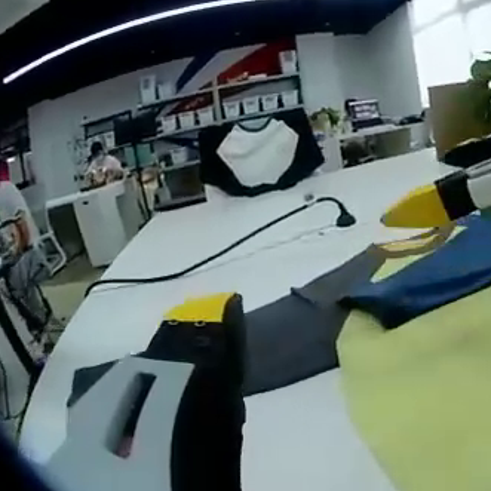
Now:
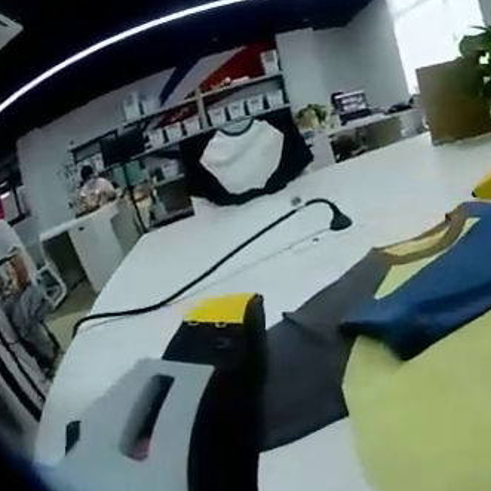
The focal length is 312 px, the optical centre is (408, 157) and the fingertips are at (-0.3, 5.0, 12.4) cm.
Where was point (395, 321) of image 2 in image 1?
[385, 299]
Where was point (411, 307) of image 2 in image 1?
[399, 290]
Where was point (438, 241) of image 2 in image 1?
[427, 243]
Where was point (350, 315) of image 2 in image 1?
[349, 292]
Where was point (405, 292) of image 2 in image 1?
[396, 279]
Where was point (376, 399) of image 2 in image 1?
[363, 357]
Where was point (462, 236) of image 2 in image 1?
[449, 240]
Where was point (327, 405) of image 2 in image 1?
[322, 358]
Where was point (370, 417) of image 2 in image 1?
[357, 370]
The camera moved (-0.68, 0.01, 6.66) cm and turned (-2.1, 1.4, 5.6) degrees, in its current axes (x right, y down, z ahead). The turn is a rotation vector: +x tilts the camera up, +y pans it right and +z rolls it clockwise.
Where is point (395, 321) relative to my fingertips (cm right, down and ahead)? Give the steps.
Match in image 1: (385, 299)
Lens distortion: too large to triangulate
Depth by eye: about 21.1 cm
Right of the camera: about -1.0 cm
Down from the camera: about 12.2 cm
Offset = (right, down, depth) - fingertips = (-1.0, 12.2, 21.1) - (-0.3, 5.0, 12.4) = (-0.7, 7.2, 8.7) cm
Between the fingers? no
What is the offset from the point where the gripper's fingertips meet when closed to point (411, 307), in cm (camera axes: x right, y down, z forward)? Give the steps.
Match in image 1: (399, 290)
Lens distortion: too large to triangulate
Depth by eye: about 23.7 cm
Right of the camera: about 0.2 cm
Down from the camera: about 12.4 cm
Offset = (right, down, depth) - fingertips = (0.2, 12.4, 23.7) - (-0.3, 5.0, 12.4) = (0.5, 7.4, 11.3) cm
Between the fingers? no
